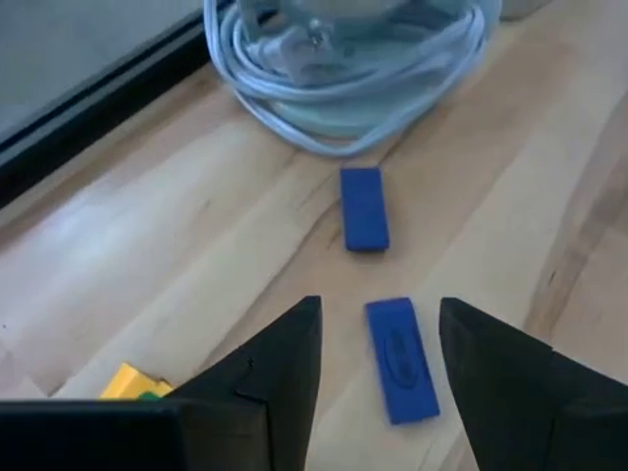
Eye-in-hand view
Expressed in the hand's own frame, the displacement to the small blue block seen at (x=393, y=321) is 1.0 centimetres right, 3.4 centimetres down and 5.3 centimetres forward.
